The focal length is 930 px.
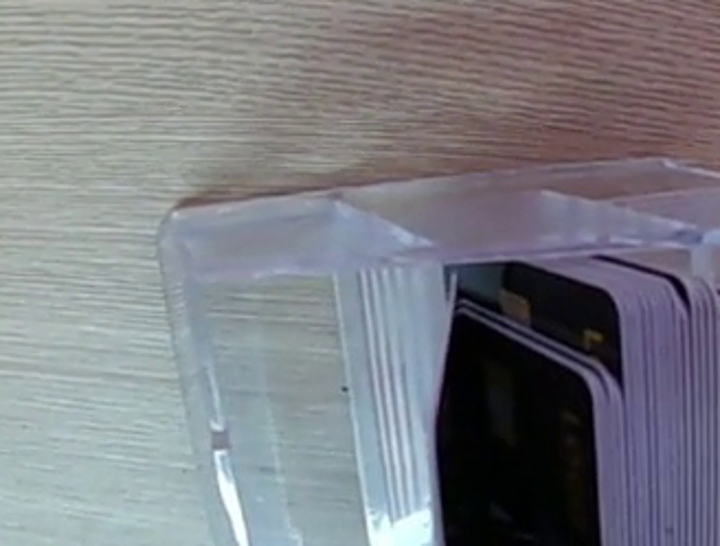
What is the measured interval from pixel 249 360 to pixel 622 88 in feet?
0.275

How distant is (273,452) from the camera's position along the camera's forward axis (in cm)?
17.6

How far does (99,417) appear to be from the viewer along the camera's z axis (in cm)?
17.8

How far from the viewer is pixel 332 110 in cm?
16.2

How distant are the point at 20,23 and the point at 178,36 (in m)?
0.033

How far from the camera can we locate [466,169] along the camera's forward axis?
0.162 meters

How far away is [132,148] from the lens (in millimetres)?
166

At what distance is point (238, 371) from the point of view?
0.568 ft

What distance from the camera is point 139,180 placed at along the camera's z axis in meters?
0.167

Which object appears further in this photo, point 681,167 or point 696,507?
point 681,167

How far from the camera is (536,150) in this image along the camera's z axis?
16.0 cm

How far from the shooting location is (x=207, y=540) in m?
0.182

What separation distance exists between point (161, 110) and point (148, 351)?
0.149 ft

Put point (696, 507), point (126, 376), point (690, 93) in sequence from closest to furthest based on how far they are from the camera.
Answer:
point (696, 507) → point (690, 93) → point (126, 376)

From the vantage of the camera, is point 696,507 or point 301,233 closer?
point 696,507

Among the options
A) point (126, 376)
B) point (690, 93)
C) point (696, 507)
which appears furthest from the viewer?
point (126, 376)

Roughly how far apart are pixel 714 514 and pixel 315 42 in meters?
0.105

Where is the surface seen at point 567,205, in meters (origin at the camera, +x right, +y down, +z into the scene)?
(0.035, -0.012, 0.154)

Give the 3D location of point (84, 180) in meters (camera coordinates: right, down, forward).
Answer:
(-0.052, -0.017, 0.168)

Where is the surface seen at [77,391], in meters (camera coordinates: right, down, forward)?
(-0.056, 0.023, 0.177)

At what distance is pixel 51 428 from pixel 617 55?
13.1 centimetres

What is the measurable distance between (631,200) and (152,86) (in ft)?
0.287
